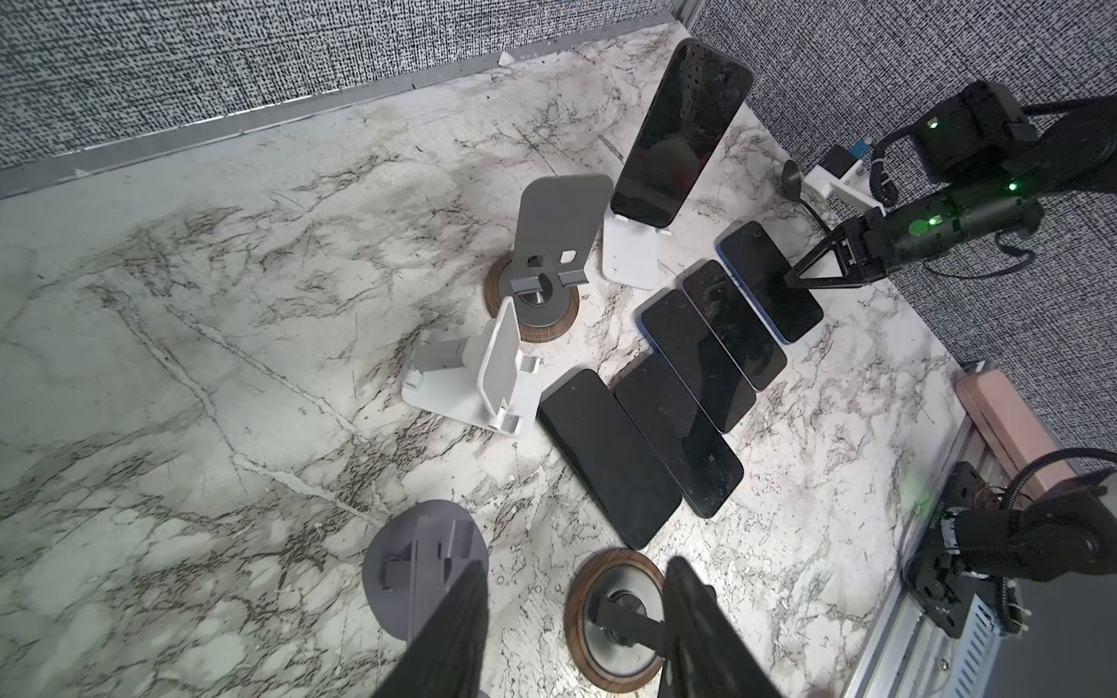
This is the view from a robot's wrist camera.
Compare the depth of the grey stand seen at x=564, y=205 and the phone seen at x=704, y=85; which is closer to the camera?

the grey stand

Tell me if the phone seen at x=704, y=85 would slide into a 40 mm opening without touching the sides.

no

